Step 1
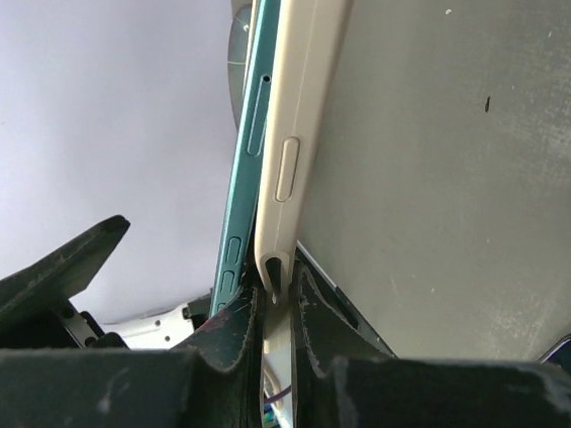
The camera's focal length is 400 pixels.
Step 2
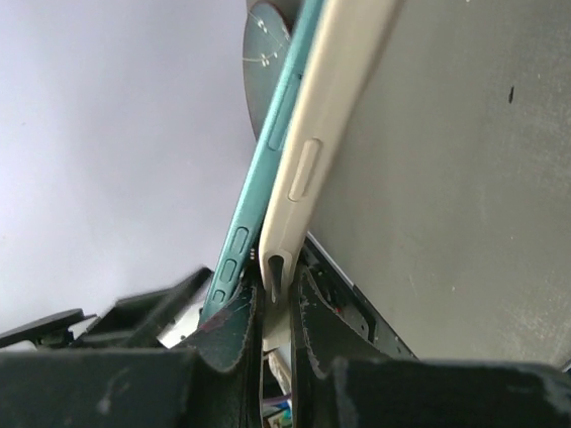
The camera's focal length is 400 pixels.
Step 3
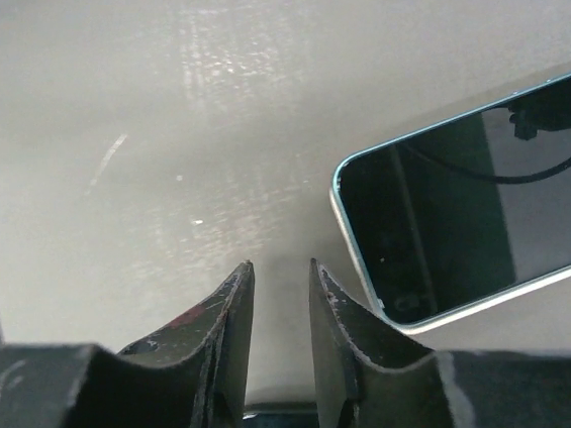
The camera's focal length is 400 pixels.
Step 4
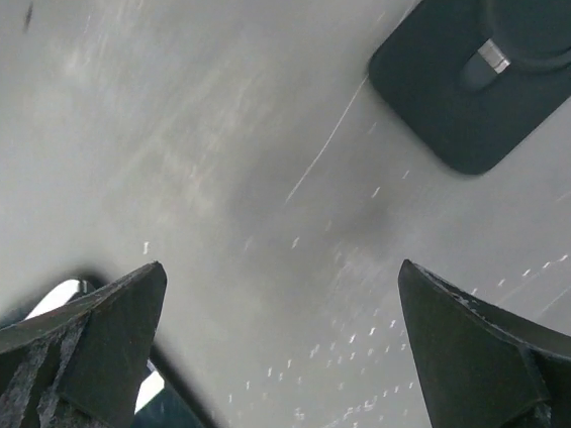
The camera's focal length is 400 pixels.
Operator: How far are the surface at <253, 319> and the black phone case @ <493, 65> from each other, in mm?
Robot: 169
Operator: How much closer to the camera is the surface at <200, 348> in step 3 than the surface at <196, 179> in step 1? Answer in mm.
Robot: 643
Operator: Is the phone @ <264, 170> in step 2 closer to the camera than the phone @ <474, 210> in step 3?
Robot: Yes.
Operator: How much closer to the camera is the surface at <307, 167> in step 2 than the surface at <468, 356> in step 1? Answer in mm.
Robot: 183
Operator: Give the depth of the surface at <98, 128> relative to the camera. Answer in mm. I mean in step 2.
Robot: 605
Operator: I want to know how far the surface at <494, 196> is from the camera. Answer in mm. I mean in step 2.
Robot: 227
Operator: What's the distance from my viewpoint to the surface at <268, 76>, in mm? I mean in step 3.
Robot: 177
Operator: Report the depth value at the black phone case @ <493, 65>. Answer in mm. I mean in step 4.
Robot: 166
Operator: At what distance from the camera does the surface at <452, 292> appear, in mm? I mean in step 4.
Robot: 112
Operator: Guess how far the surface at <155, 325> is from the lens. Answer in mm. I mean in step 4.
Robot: 140
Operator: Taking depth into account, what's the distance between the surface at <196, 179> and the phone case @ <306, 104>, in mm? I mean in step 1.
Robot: 659
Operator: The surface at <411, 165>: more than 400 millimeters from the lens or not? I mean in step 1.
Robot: No.
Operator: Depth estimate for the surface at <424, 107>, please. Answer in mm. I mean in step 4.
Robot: 173
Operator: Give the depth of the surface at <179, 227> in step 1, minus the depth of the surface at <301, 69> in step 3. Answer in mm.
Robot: 574
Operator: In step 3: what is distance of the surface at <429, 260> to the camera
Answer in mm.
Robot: 152
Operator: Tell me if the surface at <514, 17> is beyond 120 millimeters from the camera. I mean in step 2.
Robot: Yes.
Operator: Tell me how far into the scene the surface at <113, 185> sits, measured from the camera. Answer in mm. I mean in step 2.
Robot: 656
